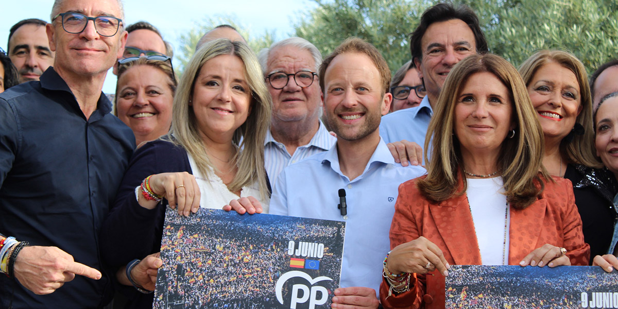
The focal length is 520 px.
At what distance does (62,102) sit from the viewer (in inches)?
126

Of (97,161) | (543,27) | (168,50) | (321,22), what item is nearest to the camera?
(97,161)

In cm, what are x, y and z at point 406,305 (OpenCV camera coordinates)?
(55, 85, 294)

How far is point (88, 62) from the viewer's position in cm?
325

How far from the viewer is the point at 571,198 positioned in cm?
311

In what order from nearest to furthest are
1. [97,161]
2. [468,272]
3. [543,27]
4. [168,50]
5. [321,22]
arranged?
1. [468,272]
2. [97,161]
3. [168,50]
4. [543,27]
5. [321,22]

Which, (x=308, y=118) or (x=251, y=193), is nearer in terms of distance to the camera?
(x=251, y=193)

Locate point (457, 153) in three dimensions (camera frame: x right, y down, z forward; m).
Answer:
(0.96, -0.01, 3.39)

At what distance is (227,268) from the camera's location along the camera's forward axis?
2.96m

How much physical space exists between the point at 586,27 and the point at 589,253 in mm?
9735

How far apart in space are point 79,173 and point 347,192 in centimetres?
170

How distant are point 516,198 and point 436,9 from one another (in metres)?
2.73

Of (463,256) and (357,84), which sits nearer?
(463,256)

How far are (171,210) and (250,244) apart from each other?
488 millimetres

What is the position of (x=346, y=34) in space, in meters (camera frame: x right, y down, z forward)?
(1.12, -3.55, 15.45)

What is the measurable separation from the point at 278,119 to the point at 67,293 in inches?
92.8

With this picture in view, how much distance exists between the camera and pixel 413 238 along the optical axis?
3068 millimetres

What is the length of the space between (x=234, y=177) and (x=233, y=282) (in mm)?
1046

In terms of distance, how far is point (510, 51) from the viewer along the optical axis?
40.3ft

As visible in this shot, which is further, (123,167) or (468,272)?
(123,167)

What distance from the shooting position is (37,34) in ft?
19.4

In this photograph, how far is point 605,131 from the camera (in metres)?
3.60

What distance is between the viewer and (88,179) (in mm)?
3176
